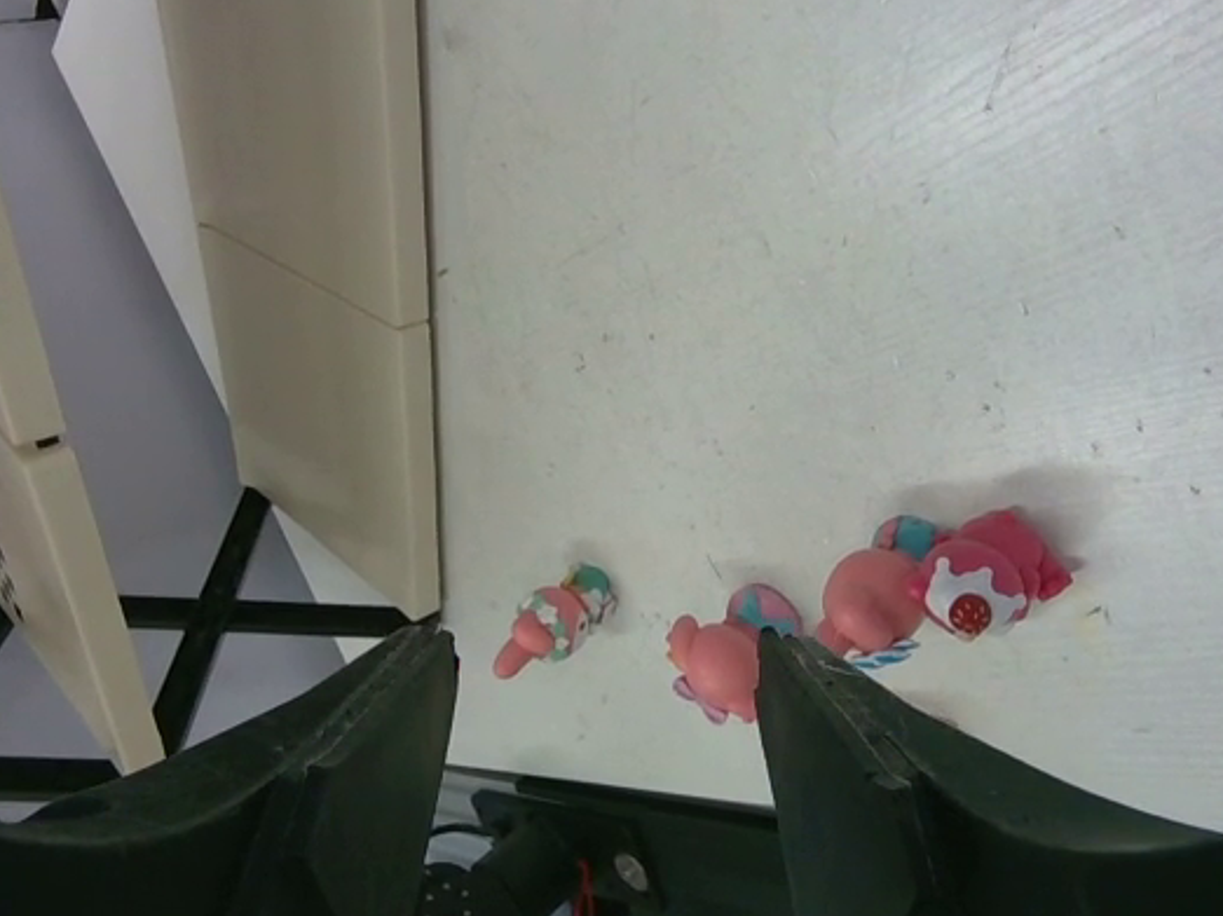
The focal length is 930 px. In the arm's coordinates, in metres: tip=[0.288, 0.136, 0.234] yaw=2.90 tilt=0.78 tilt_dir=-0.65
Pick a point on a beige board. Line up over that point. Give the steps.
Beige board: at (19, 507)
Where the gripper would land: (1076, 216)
Error right in the image: about -0.372 m
Error up in the image: about -0.176 m
Image right, in the arm's axes = (cos(yaw), sin(yaw)) = (cos(2.90), sin(2.90)) = (-0.971, 0.239)
Image up, in the arm's axes = (-sin(yaw), cos(yaw)) = (-0.239, -0.971)
Move = error right * image right + error up * image up = -0.372 * (-0.971, 0.239) + (-0.176) * (-0.239, -0.971) = (0.403, 0.082) m
Goal = tip + move = (0.288, 0.136) + (0.403, 0.082) = (0.691, 0.218) m
Length of the move = sqrt(0.403^2 + 0.082^2) = 0.411 m
Already lined up (within 0.02 m)? 0.411 >= 0.02, so no
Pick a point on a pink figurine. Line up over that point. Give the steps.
Pink figurine: at (978, 579)
Where the gripper would land: (1076, 216)
Error right in the image: about 0.016 m (measured in the arm's xy plane; from this camera angle, the point appears left of the landing spot)
Error up in the image: about -0.107 m
Image right, in the arm's axes = (cos(yaw), sin(yaw)) = (cos(2.90), sin(2.90)) = (-0.971, 0.239)
Image up, in the arm's axes = (-sin(yaw), cos(yaw)) = (-0.239, -0.971)
Move = error right * image right + error up * image up = 0.016 * (-0.971, 0.239) + (-0.107) * (-0.239, -0.971) = (0.010, 0.108) m
Goal = tip + move = (0.288, 0.136) + (0.010, 0.108) = (0.298, 0.244) m
Length of the move = sqrt(0.010^2 + 0.108^2) = 0.108 m
Already lined up (within 0.02 m)? 0.108 >= 0.02, so no
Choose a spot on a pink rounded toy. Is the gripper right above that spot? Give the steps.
Pink rounded toy: at (556, 614)
Where the gripper would land: (1076, 216)
Error right in the image: about -0.183 m
Error up in the image: about -0.251 m
Image right, in the arm's axes = (cos(yaw), sin(yaw)) = (cos(2.90), sin(2.90)) = (-0.971, 0.239)
Image up, in the arm's axes = (-sin(yaw), cos(yaw)) = (-0.239, -0.971)
Move = error right * image right + error up * image up = -0.183 * (-0.971, 0.239) + (-0.251) * (-0.239, -0.971) = (0.238, 0.200) m
Goal = tip + move = (0.288, 0.136) + (0.238, 0.200) = (0.526, 0.336) m
Length of the move = sqrt(0.238^2 + 0.200^2) = 0.311 m
Lined up (within 0.02 m)? 0.311 >= 0.02, so no
